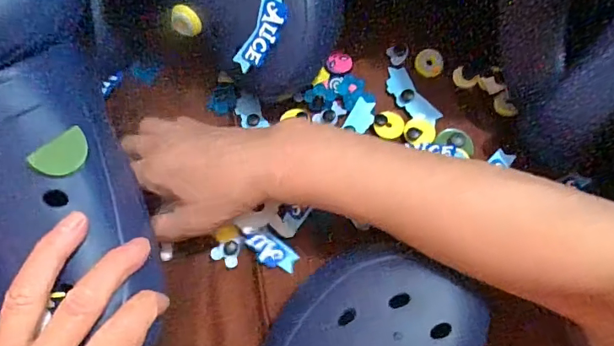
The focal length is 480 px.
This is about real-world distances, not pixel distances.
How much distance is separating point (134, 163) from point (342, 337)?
0.594 ft

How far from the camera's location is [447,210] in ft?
0.84

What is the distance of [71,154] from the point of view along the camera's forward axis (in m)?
0.25

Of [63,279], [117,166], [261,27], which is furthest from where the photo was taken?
[261,27]

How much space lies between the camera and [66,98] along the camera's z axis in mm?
266

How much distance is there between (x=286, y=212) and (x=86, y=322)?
0.538 feet

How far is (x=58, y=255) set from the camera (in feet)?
0.77

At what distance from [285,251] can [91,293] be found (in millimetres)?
147

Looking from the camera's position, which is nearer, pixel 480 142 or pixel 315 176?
pixel 315 176

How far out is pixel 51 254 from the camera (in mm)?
232

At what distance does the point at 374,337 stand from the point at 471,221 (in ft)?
0.28

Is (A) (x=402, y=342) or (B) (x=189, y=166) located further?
(B) (x=189, y=166)

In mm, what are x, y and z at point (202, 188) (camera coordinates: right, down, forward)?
(-67, 10, 304)

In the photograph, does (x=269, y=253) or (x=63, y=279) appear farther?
(x=269, y=253)

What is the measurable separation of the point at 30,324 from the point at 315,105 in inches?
9.94

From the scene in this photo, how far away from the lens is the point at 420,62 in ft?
1.34

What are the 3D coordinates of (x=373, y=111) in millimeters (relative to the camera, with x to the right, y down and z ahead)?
(54, -49, 384)

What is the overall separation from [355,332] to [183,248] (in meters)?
0.15

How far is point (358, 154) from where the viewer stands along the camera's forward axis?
10.89 inches

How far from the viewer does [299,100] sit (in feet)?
1.29

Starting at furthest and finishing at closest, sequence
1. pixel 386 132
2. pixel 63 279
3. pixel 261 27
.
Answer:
pixel 386 132
pixel 261 27
pixel 63 279

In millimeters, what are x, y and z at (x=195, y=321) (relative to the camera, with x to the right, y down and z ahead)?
(-79, 106, 338)

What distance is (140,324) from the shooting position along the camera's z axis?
0.24m
